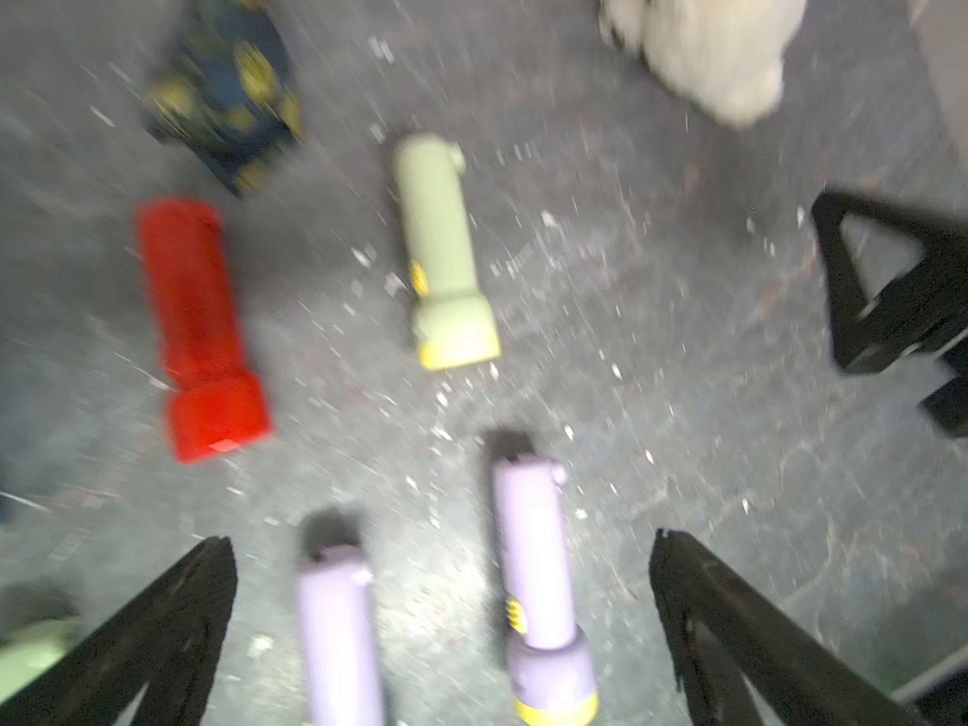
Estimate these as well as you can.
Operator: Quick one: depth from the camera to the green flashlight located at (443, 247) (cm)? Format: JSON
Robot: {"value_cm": 23.0}
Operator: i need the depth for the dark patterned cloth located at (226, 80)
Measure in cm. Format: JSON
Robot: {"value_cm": 21.8}
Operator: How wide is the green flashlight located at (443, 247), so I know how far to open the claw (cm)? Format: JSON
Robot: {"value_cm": 3.6}
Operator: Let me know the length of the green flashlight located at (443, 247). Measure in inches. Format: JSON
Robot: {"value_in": 4.8}
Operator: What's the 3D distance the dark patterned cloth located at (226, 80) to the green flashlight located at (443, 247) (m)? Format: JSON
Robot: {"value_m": 0.133}
